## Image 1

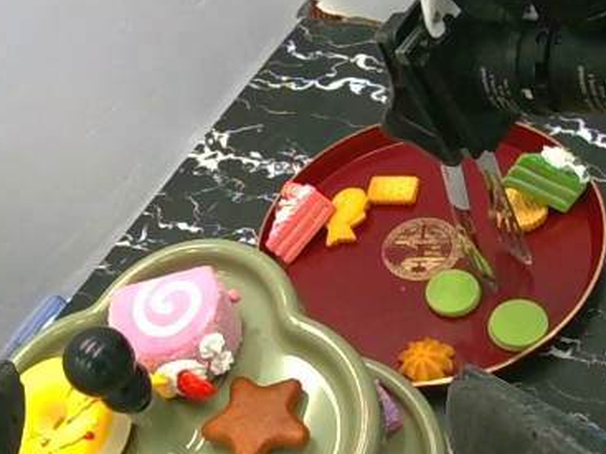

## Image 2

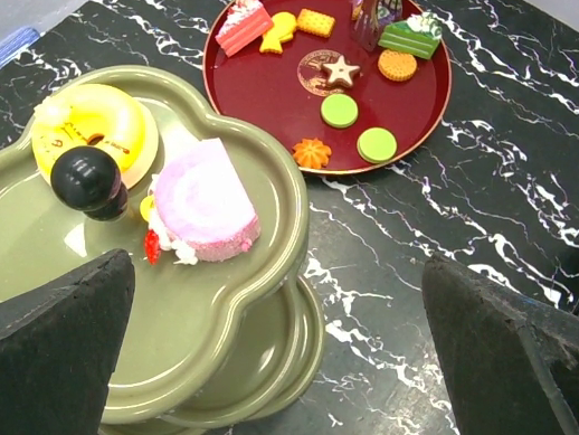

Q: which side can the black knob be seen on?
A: Left.
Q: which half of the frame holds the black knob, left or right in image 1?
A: Left.
